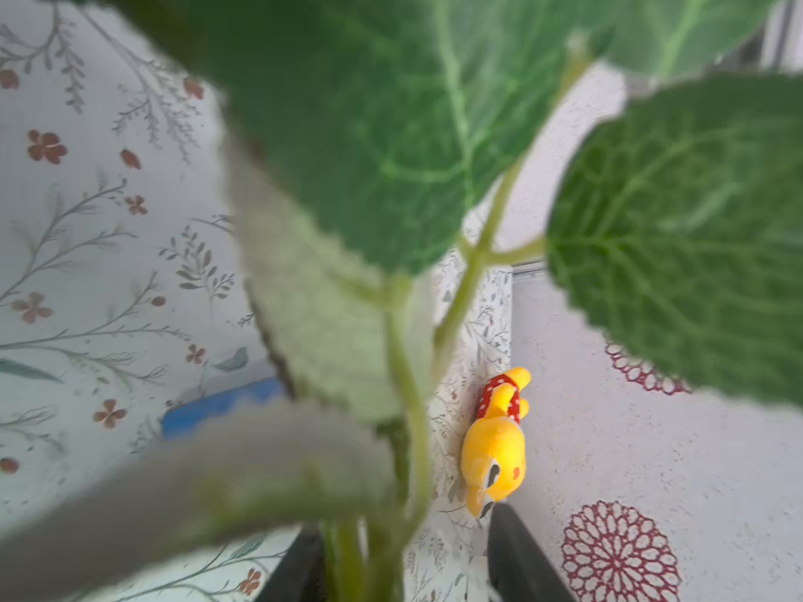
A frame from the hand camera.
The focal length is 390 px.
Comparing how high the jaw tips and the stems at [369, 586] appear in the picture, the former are higher.
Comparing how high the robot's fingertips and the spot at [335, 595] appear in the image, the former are higher.
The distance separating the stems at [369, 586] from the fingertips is 3.4 cm.
